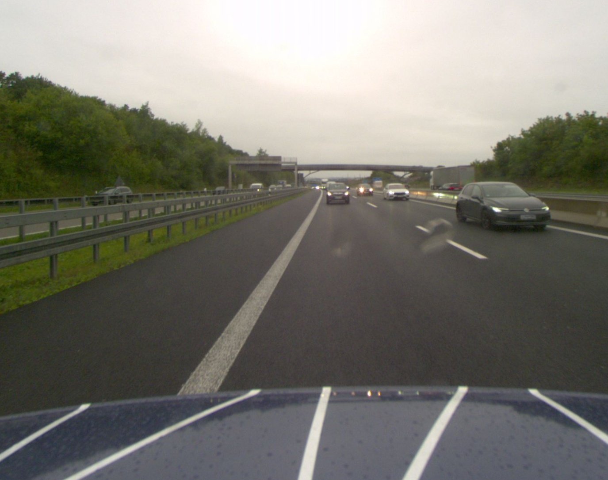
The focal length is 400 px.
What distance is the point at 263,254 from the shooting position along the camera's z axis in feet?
32.7

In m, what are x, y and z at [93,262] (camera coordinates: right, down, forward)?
(-4.48, 0.43, 9.10)

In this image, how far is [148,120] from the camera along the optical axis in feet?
225

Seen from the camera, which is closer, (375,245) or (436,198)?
(375,245)

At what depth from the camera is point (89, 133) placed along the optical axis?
152 ft

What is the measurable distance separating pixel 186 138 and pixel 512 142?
60115 mm

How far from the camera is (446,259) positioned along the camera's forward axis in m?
8.51

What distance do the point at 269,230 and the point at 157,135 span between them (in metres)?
63.3

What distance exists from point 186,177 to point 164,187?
24.6ft

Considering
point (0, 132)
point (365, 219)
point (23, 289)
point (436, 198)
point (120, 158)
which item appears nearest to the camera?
point (23, 289)

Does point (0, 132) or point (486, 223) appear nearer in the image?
point (486, 223)

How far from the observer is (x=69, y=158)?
43386 mm

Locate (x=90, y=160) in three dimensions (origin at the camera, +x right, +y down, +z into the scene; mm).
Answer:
(-23458, -9016, 45423)

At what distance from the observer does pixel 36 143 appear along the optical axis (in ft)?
147

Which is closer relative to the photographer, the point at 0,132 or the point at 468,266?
the point at 468,266

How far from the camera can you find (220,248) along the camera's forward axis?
36.5ft

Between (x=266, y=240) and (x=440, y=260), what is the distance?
18.6 ft

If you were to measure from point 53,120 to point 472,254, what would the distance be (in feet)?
155

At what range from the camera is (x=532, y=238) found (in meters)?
10.9

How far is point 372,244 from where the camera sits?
423 inches

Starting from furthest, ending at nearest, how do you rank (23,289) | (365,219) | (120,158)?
(120,158)
(365,219)
(23,289)

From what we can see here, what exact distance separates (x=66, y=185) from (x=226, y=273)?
4247 centimetres

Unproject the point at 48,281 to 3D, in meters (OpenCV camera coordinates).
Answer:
(-4.62, 0.70, 7.83)
